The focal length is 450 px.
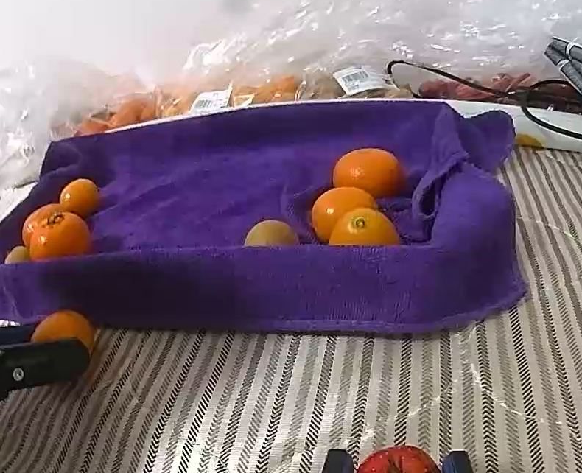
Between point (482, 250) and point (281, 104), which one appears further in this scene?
point (281, 104)

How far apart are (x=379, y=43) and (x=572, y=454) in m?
0.393

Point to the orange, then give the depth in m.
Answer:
(64, 327), 0.198 m

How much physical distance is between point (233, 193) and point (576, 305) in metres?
0.221

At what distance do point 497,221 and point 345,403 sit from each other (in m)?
0.102

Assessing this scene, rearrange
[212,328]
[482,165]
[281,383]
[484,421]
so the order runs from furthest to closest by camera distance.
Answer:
[482,165] > [212,328] > [281,383] > [484,421]

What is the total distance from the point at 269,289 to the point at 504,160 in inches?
8.63

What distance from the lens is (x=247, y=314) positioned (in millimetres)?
194

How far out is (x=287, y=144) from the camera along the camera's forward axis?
0.362 m

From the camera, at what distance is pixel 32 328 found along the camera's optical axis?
0.204m

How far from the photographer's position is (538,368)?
0.494 feet

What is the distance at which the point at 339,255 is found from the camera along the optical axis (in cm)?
17.4

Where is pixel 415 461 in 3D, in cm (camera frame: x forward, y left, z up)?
(9.6, -2.9, -5.3)

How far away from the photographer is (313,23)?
0.463 meters

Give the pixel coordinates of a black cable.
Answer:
[580, 135]

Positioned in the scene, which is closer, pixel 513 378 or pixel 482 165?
pixel 513 378

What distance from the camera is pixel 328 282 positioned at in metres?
0.178

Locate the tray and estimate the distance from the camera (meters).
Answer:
(241, 298), 0.193 meters

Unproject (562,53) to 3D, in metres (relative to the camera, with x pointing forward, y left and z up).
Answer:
(0.323, -0.216, 0.175)

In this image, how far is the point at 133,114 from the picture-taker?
0.514 meters
